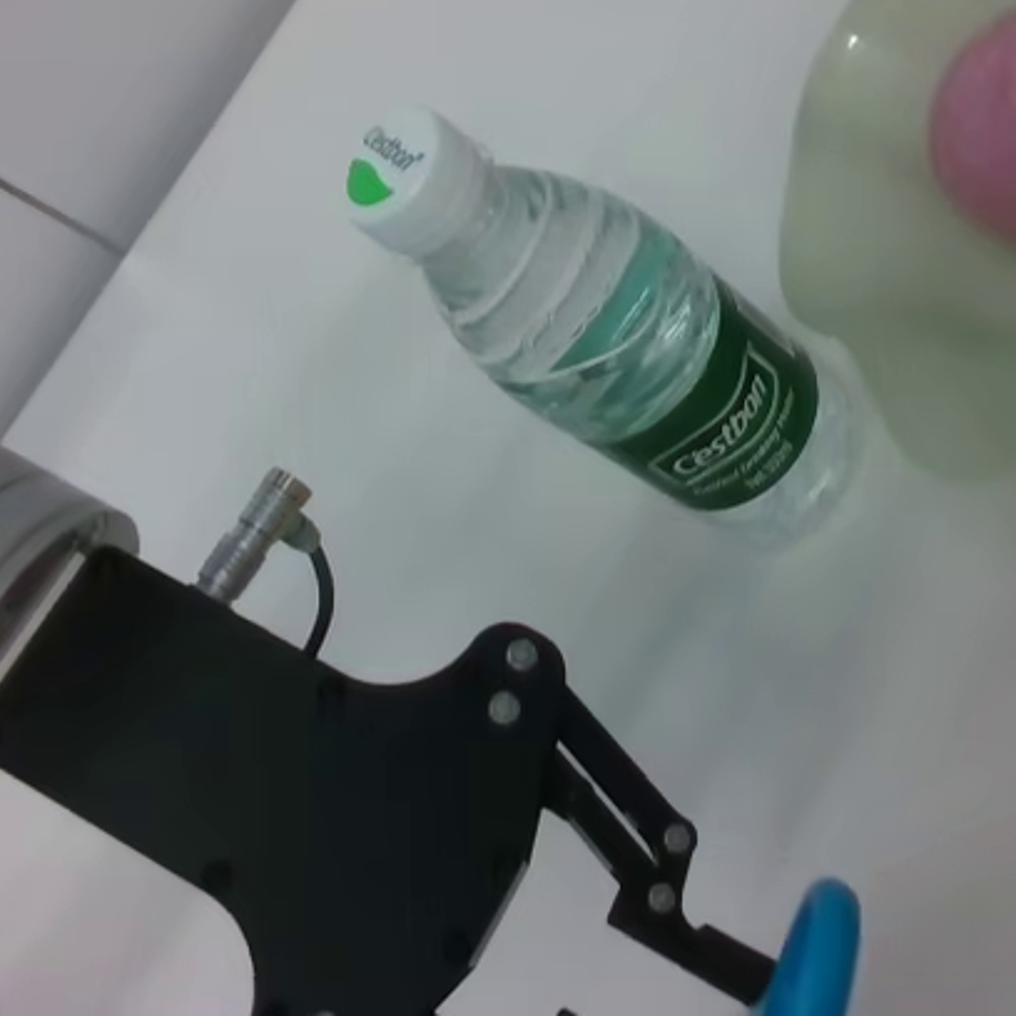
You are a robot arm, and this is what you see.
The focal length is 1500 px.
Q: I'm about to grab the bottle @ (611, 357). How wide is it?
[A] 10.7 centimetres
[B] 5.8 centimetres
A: B
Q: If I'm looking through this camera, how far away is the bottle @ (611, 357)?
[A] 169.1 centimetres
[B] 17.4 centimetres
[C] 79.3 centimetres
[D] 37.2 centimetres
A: D
